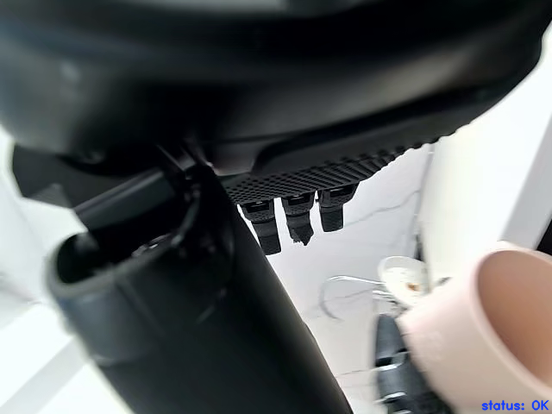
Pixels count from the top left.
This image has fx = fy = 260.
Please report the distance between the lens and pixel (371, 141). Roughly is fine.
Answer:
Roughly 7 centimeters
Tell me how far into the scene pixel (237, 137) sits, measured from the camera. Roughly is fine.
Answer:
Roughly 6 centimeters
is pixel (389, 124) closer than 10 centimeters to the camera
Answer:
Yes
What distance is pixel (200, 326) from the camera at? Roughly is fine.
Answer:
Roughly 6 centimeters
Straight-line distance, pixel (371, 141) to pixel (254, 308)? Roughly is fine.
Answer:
Roughly 5 centimeters
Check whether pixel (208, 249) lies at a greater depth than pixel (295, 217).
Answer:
No
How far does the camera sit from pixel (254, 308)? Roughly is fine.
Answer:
Roughly 7 centimeters
